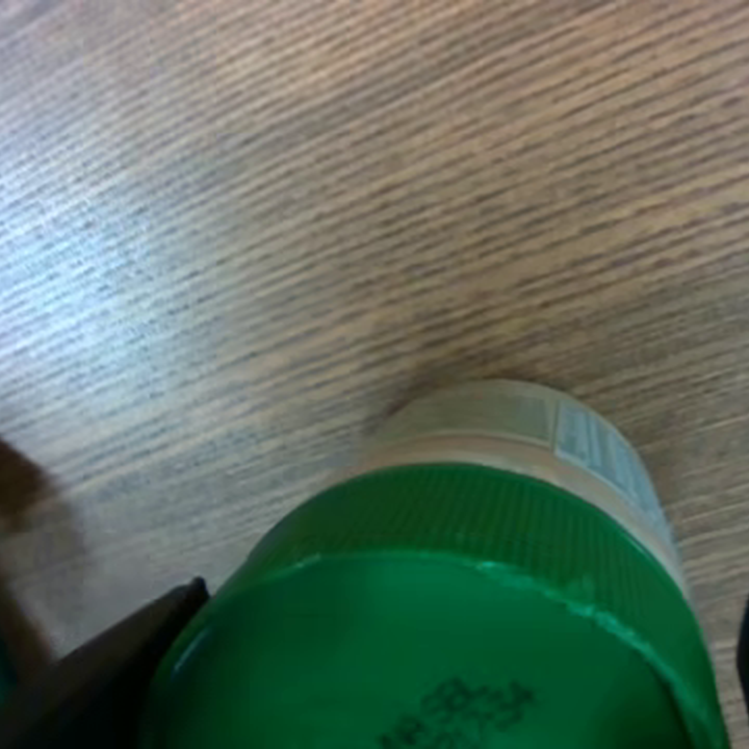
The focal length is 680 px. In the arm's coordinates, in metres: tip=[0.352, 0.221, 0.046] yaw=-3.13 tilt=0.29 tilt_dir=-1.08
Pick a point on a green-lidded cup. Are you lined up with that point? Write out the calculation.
Green-lidded cup: pixel (452, 612)
Spot straight below the gripper: (510, 488)
Error right in the picture: about 0.002 m
Error up in the picture: about 0.018 m (measured parallel to the ground, though from here the point appears below the landing spot)
Picture right, in the arm's axes = (cos(yaw), sin(yaw)) = (cos(-3.13), sin(-3.13)) = (-1.000, -0.012)
Picture up, in the arm's axes = (-sin(yaw), cos(yaw)) = (0.012, -1.000)
Move = error right * picture right + error up * picture up = 0.002 * (-1.000, -0.012) + 0.018 * (0.012, -1.000) = (-0.002, -0.018) m
Goal = tip + move = (0.352, 0.221) + (-0.002, -0.018) = (0.350, 0.203) m
Length of the move = sqrt((-0.002)^2 + (-0.018)^2) = 0.018 m
Lined up (within 0.02 m)? 0.018 < 0.02, so yes
